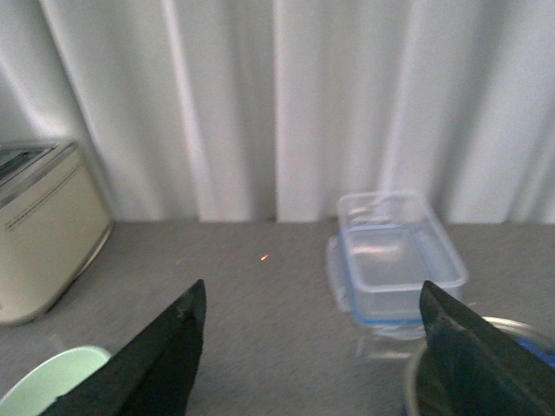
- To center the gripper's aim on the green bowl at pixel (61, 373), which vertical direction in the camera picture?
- Down.
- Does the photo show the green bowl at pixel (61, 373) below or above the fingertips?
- Below.
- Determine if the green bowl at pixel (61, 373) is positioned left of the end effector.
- Yes.
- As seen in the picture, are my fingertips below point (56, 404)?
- No.
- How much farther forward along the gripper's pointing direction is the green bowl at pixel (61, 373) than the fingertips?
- 13.8 centimeters.
